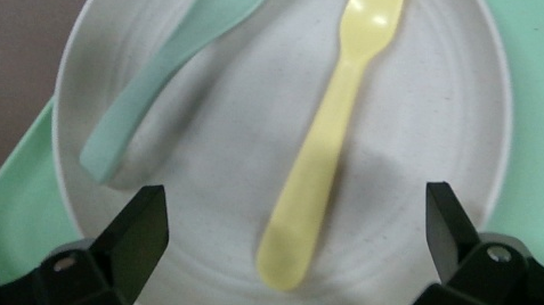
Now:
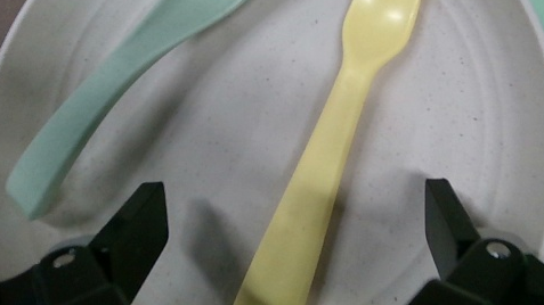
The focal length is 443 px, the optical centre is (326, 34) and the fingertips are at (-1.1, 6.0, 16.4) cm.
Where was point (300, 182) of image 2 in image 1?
[308, 152]
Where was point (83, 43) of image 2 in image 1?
[127, 43]
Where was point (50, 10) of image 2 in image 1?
[99, 18]
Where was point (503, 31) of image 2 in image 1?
[468, 28]
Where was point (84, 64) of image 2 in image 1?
[129, 60]
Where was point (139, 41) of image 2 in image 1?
[176, 43]
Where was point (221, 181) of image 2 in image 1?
[246, 151]
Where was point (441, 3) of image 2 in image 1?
[420, 5]
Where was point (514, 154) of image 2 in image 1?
[476, 126]
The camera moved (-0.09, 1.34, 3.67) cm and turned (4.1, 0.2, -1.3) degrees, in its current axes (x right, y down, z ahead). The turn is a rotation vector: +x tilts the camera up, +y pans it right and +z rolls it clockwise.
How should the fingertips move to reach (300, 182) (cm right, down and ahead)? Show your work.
Same point in image 1: (308, 152)
Lens distortion: small
Without the rotation = (308, 152) rotated by (-4.1, -0.2, 1.3) degrees = (303, 186)
Parallax in y = 186 − 182 = 4 px, too small to triangulate
Depth by eye ≈ 15.4 cm
Right of the camera = (x − centre x) × depth / focal length = (300 − 326) × 15.4 / 443 = -0.9 cm
Down from the camera = (y − centre y) × depth / focal length = (182 − 34) × 15.4 / 443 = 5.1 cm
From the fingertips = (right, down, depth) − fingertips = (-0.9, 5.1, 15.4) − (-1.1, 6.0, 16.4) = (0.2, -0.9, -1.0) cm
Between the fingers? yes
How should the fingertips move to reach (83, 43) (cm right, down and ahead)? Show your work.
Same point in image 1: (127, 43)
Lens distortion: small
Without the rotation = (127, 43) rotated by (-4.1, -0.2, 1.3) degrees = (124, 70)
Parallax in x = 124 − 83 = 41 px
Pixels from centre = 124 − 326 = -202 px
Depth = (focal length × move right − pixels from centre × move ahead) / parallax = (443 × (-0.09) − (-202) × 3.67) / 41 = (-39.87 − (-741.34)) / 41 = 701.47 / 41 = 17.1 cm
Right of the camera = (x − centre x) × depth / focal length = (83 − 326) × 17.1 / 443 = -9.4 cm
Down from the camera = (y − centre y) × depth / focal length = (43 − 34) × 17.1 / 443 = 0.3 cm
From the fingertips = (right, down, depth) − fingertips = (-9.4, 0.3, 17.1) − (-1.1, 6.0, 16.4) = (-8.3, -5.7, 0.7) cm
Between the fingers? no
